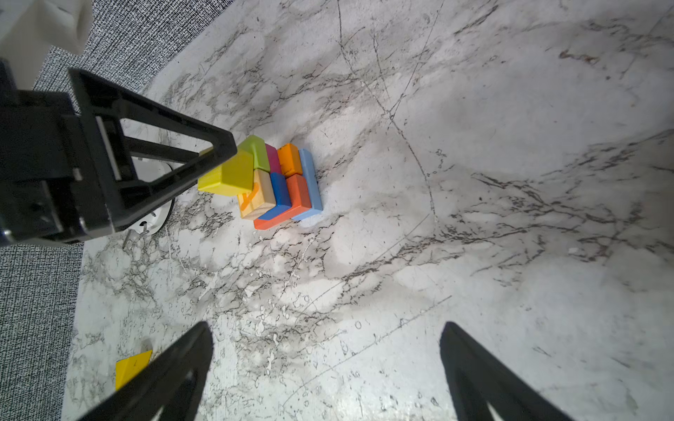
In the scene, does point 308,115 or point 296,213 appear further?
point 308,115

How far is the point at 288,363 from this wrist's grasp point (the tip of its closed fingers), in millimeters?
159

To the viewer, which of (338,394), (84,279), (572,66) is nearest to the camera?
(572,66)

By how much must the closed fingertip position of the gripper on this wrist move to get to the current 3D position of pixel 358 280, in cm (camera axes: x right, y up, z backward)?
(2.7, -1.1, -10.3)

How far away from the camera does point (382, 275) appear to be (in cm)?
18.8

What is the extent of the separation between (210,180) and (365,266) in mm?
136

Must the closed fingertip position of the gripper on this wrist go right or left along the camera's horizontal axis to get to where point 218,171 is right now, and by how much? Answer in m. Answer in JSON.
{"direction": "left", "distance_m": 0.077}

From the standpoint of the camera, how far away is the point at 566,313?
13.2 cm

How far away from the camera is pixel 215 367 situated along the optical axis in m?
0.270

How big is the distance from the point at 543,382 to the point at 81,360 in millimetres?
730

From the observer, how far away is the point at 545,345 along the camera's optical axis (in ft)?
0.441

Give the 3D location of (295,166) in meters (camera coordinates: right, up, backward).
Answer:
(-0.030, 0.031, -0.215)

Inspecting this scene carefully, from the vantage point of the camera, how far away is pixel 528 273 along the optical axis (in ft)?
0.468

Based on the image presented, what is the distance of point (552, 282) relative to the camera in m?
0.137

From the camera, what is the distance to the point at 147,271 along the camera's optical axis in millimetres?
383

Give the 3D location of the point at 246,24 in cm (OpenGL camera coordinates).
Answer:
(-11.6, 23.9, -33.7)

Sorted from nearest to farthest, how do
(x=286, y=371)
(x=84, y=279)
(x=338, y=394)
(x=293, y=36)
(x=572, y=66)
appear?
(x=572, y=66) → (x=338, y=394) → (x=286, y=371) → (x=293, y=36) → (x=84, y=279)

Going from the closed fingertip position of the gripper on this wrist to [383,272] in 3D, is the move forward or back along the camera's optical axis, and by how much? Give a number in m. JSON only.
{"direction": "forward", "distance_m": 0.093}

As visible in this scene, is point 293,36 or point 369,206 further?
point 293,36

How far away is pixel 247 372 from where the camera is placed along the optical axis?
24.5cm

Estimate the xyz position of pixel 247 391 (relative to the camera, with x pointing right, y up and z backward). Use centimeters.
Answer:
(-8.2, -18.1, -24.1)

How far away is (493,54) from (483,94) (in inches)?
1.08

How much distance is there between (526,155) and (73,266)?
35.67 inches

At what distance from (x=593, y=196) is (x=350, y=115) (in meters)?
0.175

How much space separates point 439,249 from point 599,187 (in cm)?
9.0

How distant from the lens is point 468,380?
78 millimetres

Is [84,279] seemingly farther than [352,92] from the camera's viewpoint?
Yes
